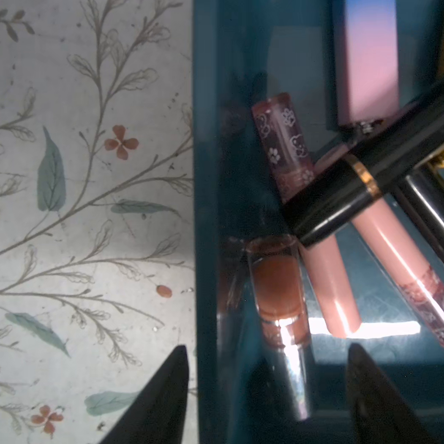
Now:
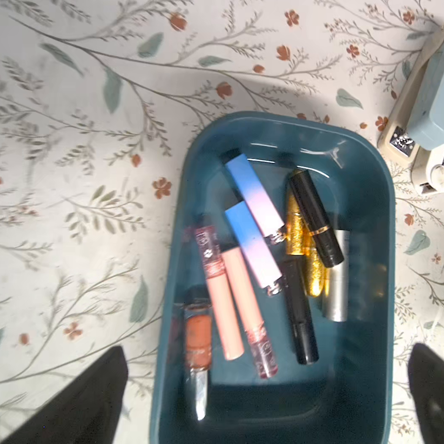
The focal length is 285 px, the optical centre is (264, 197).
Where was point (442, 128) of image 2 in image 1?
out of view
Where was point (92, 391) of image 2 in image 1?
on the gripper
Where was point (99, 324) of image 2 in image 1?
out of view
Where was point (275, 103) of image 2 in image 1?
out of view
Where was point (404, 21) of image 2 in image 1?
out of view
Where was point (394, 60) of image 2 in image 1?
out of view
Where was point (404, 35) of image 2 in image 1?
out of view
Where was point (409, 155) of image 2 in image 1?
out of view
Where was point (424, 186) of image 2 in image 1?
out of view
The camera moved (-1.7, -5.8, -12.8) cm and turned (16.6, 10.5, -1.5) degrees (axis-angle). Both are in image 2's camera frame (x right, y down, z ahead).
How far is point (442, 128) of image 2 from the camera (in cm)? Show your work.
Match in image 1: out of view, so can't triangulate
Estimated depth ≈ 24.6 cm
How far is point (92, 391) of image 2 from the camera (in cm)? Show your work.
Match in image 1: it moves with the camera, so can't triangulate
Estimated depth ≈ 7.6 cm
